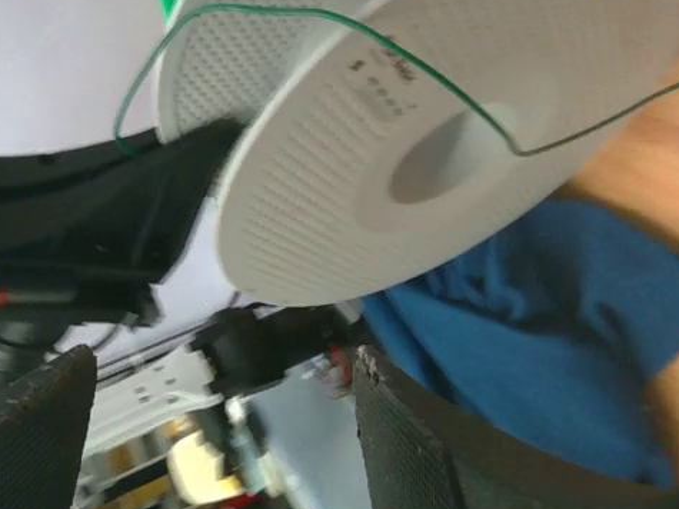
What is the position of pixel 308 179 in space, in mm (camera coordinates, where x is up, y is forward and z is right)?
(25, 212, -12)

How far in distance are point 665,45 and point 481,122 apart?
0.264 ft

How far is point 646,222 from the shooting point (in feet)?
1.043

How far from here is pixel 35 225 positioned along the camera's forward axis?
230mm

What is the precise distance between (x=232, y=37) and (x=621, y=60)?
0.140m

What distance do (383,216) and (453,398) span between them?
0.204 meters

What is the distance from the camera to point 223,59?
8.76 inches

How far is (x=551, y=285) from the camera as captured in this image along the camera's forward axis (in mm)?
346

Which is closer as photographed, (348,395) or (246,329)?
(246,329)

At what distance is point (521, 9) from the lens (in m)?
0.191

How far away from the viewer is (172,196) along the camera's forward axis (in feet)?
0.855

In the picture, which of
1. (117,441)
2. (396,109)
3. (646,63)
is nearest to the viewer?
(396,109)

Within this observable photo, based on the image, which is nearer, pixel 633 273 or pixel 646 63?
pixel 646 63

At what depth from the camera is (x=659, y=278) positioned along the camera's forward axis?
30.9cm

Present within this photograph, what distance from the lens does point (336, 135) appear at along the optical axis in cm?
20.0

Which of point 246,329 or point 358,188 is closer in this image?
point 358,188

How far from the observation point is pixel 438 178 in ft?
0.855

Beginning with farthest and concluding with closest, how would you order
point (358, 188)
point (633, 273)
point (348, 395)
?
1. point (348, 395)
2. point (633, 273)
3. point (358, 188)

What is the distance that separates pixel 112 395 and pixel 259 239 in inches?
16.35

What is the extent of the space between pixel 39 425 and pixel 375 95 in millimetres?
137

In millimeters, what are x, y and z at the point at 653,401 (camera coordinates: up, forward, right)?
(-78, 351, 165)

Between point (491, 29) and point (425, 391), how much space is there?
0.126m

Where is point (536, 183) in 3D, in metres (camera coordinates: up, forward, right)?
(0.033, 0.306, 0.091)
